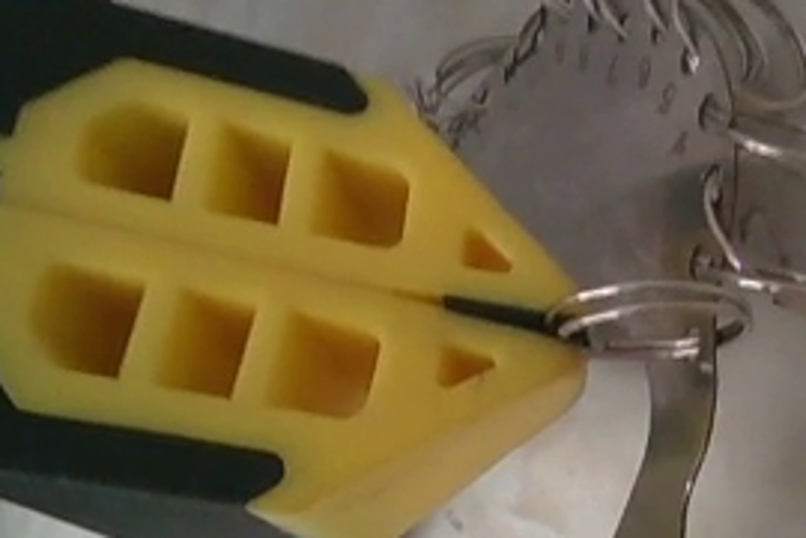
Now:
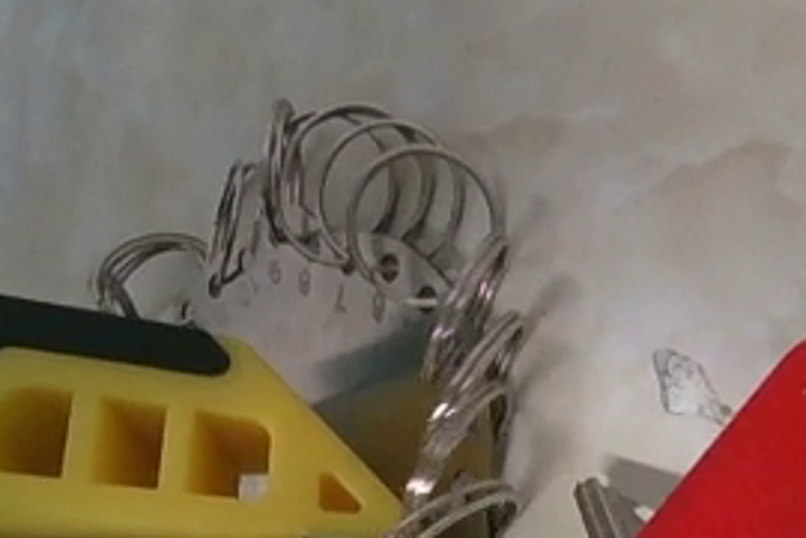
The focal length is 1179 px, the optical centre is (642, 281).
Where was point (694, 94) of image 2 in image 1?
out of view
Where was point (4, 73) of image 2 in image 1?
out of view
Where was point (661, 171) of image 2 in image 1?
out of view
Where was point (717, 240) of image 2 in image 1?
out of view
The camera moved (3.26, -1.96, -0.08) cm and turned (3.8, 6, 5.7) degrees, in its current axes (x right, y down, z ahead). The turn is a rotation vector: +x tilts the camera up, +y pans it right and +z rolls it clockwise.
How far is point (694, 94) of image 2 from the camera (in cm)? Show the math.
Match in image 1: out of view, so can't triangulate
Depth by eye ~ 14.6 cm
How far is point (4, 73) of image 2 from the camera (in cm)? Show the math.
Match in image 1: out of view, so can't triangulate
Depth by eye ~ 29.4 cm
